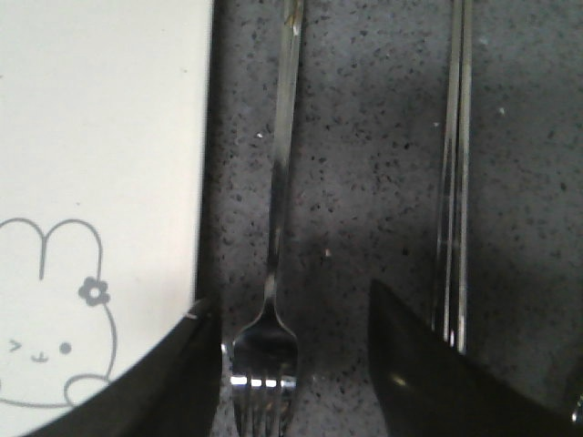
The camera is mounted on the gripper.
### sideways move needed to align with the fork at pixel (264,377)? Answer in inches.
Estimate: 0.5 inches left.

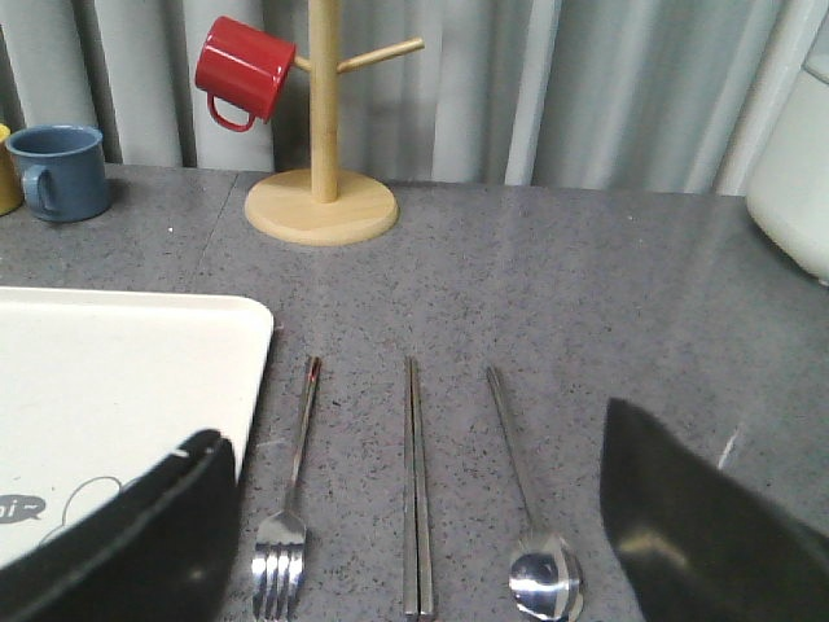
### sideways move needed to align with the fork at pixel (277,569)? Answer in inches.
Estimate: 2.7 inches left.

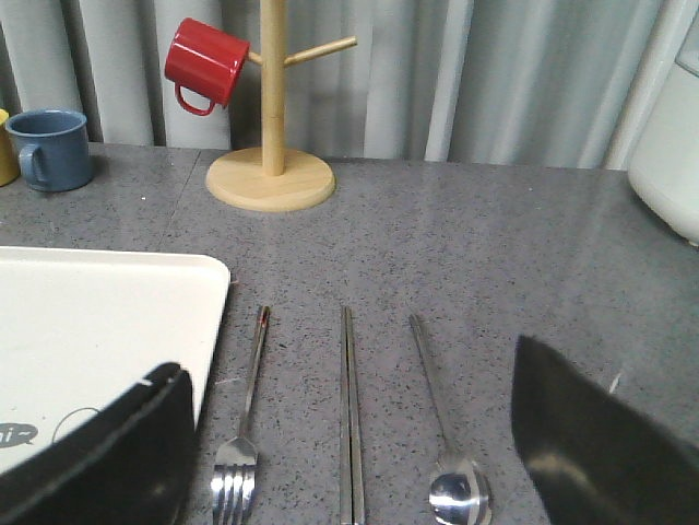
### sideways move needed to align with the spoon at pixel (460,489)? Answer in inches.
Estimate: 2.5 inches right.

